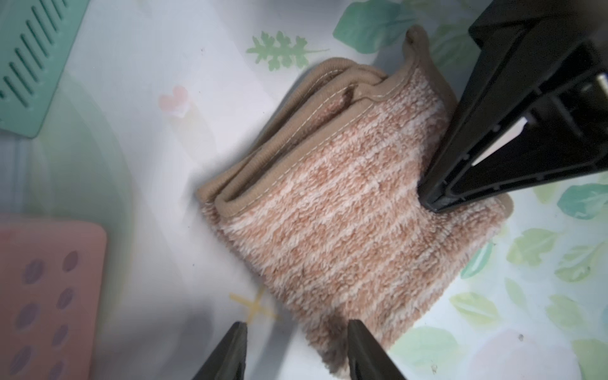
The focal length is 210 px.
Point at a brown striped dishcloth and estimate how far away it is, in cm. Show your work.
Pixel: (315, 209)
Endpoints: (290, 95), (447, 285)
Apparent span = sqrt((447 - 290)^2 + (285 - 95)^2) = 246 px
Real span ≈ 13.2 cm
Distance from the camera = focal length * real span / apparent span = 210 * 13.2 / 246 = 11.3 cm
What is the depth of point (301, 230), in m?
0.107
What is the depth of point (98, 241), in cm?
10.8
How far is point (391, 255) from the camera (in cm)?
11.4
